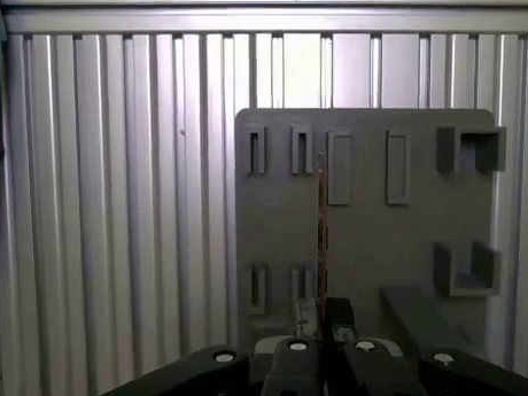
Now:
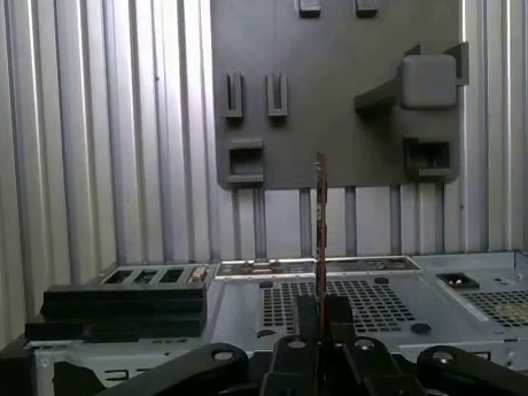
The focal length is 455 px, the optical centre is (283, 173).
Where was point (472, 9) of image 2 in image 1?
[506, 196]
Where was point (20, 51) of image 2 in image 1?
[44, 227]
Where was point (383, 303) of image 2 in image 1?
out of view
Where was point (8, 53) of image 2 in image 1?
[33, 229]
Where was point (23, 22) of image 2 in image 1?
[48, 199]
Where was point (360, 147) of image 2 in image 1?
[383, 333]
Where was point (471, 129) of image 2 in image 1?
[497, 315]
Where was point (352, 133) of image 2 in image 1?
[376, 320]
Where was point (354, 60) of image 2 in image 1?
[380, 248]
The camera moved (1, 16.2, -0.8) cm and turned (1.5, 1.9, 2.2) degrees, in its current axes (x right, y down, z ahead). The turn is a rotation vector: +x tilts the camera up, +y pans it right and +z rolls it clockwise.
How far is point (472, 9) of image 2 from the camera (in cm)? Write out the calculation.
Same point in image 1: (506, 196)
Lens distortion: small
Without the rotation = (506, 196) rotated by (-1.5, -1.9, -2.2) degrees = (489, 199)
Disparity in y = 199 - 9 = 190 px
Pixels from centre = 199 - 173 = 26 px
Depth = (focal length * move down - pixels from centre * move ahead) / disparity = (455 * 16.2 - 26 * (-0.8)) / 190 = (7371 - (-20.8)) / 190 = 7391.8 / 190 = 38.9 cm
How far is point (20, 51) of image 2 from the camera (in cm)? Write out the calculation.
Same point in image 1: (44, 227)
Lens distortion: small
Without the rotation = (44, 227) rotated by (-1.5, -1.9, -2.2) degrees = (26, 250)
Disparity in y = 250 - 51 = 199 px
Pixels from centre = 250 - 173 = 77 px
Depth = (focal length * move down - pixels from centre * move ahead) / disparity = (455 * 16.2 - 77 * (-0.8)) / 199 = (7371 - (-61.6)) / 199 = 7432.6 / 199 = 37.3 cm
